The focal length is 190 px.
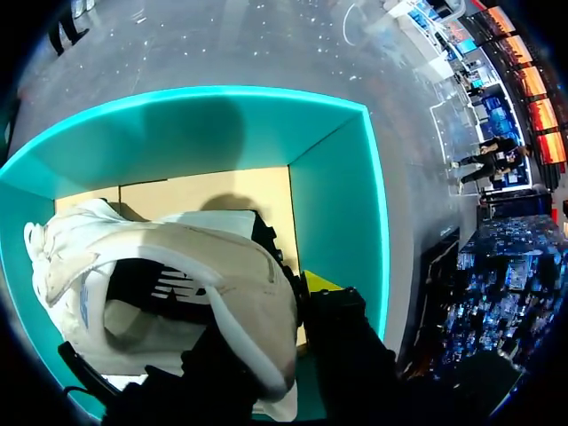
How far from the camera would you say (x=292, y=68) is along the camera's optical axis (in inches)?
10.22

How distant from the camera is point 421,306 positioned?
5.158 feet

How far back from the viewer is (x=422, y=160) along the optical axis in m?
1.66

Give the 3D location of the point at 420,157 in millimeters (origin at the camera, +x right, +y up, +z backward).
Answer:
(1471, 521, -1637)

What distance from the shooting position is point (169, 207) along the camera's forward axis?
0.18 meters

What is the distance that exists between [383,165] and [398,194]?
6.9 centimetres

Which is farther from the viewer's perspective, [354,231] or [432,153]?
[432,153]

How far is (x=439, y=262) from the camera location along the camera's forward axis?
165.8 centimetres

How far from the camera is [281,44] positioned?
25.7 cm

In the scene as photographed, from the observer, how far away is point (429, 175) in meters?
1.71

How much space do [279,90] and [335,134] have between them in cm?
6.6

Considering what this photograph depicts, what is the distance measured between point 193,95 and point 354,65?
16.61 inches

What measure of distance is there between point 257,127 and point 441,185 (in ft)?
8.92

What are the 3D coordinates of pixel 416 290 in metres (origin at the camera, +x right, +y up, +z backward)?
(1.403, -0.920, -1.509)

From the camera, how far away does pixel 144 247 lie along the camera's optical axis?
2.48 inches

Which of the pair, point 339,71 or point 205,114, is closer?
point 205,114

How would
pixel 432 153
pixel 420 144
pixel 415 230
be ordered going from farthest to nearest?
pixel 432 153
pixel 420 144
pixel 415 230

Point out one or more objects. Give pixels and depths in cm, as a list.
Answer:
- shoebox (337,213): 14.6 cm
